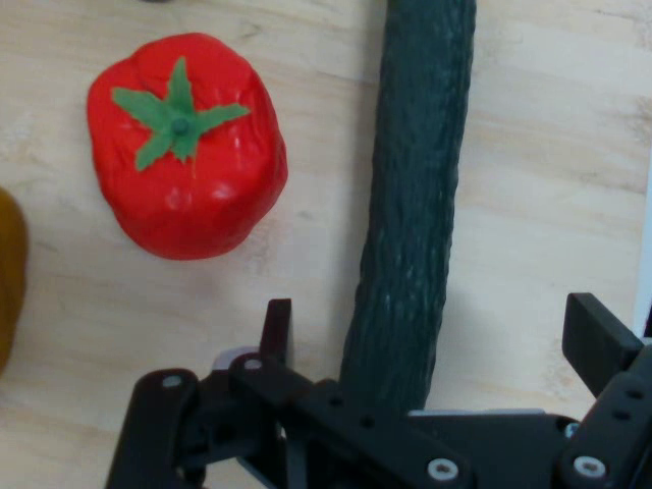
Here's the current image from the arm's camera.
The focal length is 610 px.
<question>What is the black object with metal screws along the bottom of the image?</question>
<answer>It is a mechanical gripper.</answer>
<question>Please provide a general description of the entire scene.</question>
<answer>The view looks down on a pale wooden surface holding a red tomato with a green stem and a long, dark green cucumber. A black gripper with visible metal screws extends along the bottom of the image. A brownish-yellow object is partly visible at the left edge.</answer>
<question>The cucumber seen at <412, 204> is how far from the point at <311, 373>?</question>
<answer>around 0.082 m</answer>
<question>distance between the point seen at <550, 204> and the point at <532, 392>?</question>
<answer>around 0.085 m</answer>
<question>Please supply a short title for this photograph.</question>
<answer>Gripper above produce on wood</answer>
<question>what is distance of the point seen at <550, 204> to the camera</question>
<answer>around 0.282 m</answer>
